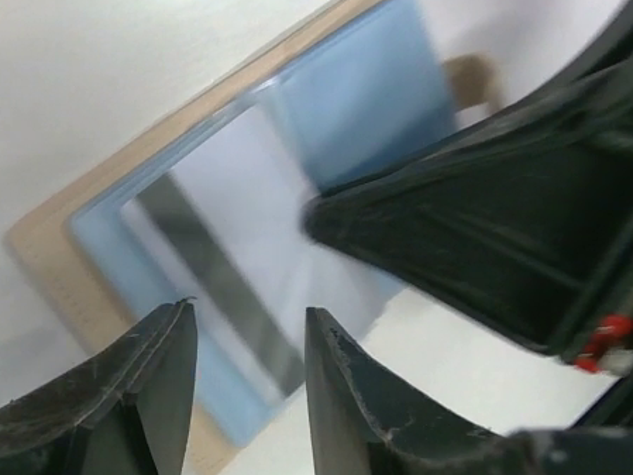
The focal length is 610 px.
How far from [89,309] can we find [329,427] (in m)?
0.101

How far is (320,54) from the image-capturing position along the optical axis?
0.657 ft

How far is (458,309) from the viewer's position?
0.183 meters

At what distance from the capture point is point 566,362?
17.6cm

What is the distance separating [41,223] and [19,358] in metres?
0.037

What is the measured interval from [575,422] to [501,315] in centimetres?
20.8

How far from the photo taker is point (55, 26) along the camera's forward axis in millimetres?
150

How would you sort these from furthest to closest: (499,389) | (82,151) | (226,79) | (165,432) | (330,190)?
(499,389) → (330,190) → (226,79) → (82,151) → (165,432)

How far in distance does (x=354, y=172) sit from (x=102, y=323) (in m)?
0.097

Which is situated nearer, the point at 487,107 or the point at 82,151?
the point at 82,151

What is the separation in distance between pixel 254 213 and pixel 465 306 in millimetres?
69

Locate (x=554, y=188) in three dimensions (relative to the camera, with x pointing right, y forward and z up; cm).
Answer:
(6.3, 16.8, 1.3)

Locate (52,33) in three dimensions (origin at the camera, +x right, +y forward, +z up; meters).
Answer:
(-0.067, 0.150, 0.052)

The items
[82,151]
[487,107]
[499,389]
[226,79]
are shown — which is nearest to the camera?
[82,151]

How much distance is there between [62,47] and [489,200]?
121 mm

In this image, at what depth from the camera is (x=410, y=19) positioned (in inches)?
8.76

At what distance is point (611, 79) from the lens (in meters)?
0.163

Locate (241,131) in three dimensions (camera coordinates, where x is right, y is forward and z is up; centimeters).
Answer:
(-2.3, 18.6, 3.2)

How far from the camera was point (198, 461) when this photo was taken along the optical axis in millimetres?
197

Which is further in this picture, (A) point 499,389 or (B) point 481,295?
(A) point 499,389

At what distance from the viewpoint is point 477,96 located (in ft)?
0.806

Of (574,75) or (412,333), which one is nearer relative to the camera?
(574,75)

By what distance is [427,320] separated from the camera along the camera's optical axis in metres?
0.258
